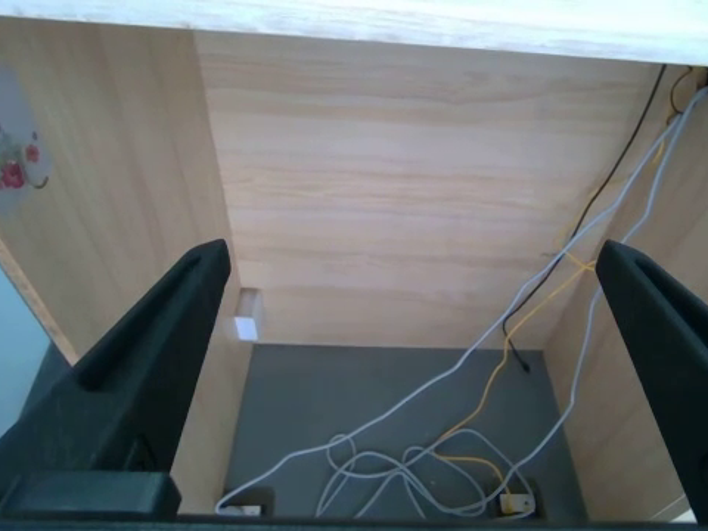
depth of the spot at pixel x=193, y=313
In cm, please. It's about 11 cm away.
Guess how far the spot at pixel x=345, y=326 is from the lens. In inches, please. Its depth is about 44 in.
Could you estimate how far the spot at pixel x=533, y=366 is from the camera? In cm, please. I'd say 112 cm.
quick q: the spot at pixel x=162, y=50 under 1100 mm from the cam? yes
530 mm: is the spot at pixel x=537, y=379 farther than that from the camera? yes
